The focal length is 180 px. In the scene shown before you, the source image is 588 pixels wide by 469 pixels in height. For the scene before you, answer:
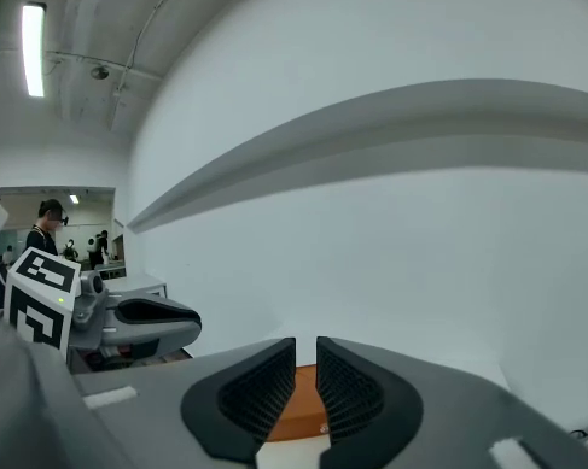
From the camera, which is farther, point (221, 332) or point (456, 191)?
point (221, 332)

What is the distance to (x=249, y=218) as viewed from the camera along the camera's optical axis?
2.734ft

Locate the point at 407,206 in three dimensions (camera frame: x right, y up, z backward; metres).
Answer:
(0.311, 0.082, -0.448)

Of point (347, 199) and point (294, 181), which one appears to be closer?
point (347, 199)

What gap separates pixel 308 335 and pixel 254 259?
0.41 m

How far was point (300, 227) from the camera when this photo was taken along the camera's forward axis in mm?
666

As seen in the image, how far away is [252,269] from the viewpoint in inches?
32.62

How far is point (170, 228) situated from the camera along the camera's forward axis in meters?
1.50

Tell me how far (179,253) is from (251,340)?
98.1 centimetres

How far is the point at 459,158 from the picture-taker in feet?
1.17

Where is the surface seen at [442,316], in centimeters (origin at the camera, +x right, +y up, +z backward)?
(40.9, -22.2, -37.9)

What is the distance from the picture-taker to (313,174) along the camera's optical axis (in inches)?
24.75

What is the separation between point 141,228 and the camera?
2351 millimetres

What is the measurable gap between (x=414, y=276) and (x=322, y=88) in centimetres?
56.7

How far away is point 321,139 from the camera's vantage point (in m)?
0.60

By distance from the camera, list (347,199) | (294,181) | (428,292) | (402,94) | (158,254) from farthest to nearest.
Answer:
(158,254)
(294,181)
(347,199)
(428,292)
(402,94)

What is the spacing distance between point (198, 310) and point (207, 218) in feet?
2.31

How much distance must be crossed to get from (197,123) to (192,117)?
4.75 inches

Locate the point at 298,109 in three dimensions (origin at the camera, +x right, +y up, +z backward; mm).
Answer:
(8, 348, -458)

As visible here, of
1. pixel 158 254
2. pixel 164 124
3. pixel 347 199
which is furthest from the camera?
pixel 158 254

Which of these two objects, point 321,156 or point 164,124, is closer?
point 321,156

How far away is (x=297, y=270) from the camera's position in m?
0.68

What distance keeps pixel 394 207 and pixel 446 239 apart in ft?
0.55
